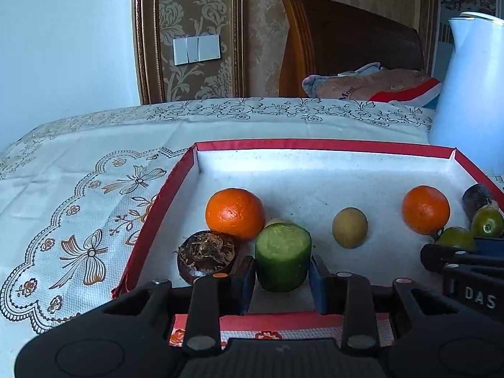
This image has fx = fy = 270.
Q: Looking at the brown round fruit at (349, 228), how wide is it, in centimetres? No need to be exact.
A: That'd be about 3 centimetres.
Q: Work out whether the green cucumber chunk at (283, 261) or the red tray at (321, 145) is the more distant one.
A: The red tray sits farther back.
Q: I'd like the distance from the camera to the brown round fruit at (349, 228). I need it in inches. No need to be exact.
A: Estimated at 8 inches.
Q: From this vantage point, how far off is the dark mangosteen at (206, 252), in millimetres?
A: 164 millimetres.
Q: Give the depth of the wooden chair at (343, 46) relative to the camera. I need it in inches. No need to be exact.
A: That's 48 inches.
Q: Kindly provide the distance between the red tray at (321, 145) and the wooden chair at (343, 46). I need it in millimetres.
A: roughly 1203 millimetres
